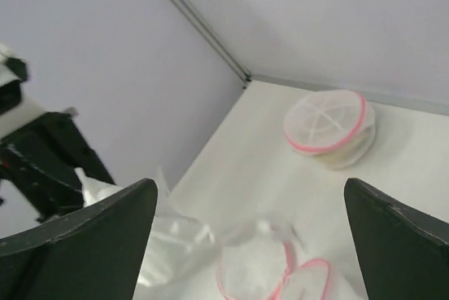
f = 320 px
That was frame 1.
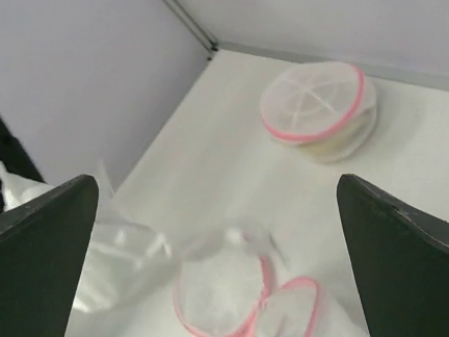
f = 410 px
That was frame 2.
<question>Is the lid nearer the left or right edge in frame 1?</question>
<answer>right</answer>
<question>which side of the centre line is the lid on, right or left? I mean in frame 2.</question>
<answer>right</answer>
